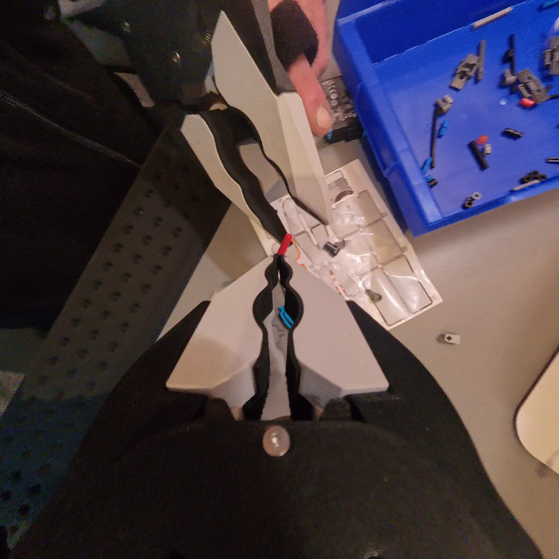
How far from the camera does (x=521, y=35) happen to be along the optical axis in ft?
0.787

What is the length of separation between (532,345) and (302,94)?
0.291 m

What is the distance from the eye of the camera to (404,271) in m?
0.232

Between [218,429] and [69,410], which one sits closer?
[218,429]

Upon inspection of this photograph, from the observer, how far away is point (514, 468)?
212 mm

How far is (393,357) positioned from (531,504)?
0.956ft

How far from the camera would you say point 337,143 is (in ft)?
0.821

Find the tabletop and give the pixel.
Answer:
[472,296]

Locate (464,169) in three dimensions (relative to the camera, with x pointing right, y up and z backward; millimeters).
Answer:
(185, 110, -235)

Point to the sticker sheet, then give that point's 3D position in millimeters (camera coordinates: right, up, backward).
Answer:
(378,272), at (99, 7, -234)

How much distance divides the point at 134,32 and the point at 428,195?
21.8 cm

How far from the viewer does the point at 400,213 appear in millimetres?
239

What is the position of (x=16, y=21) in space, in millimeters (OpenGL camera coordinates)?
(-108, 107, -97)

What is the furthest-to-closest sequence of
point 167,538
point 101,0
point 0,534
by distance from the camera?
point 0,534
point 101,0
point 167,538

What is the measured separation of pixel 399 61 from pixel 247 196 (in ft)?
0.828

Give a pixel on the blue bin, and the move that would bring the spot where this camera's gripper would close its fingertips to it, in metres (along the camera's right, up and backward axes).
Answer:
(390, 151), offset (0.093, 0.093, -0.046)

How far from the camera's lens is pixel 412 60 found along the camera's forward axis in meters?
0.248

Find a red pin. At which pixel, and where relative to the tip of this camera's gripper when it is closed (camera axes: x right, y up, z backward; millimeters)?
(284,243), offset (3, 8, -1)

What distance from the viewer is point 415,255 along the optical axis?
232 millimetres

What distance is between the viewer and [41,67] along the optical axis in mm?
170

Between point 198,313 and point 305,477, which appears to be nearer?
point 305,477
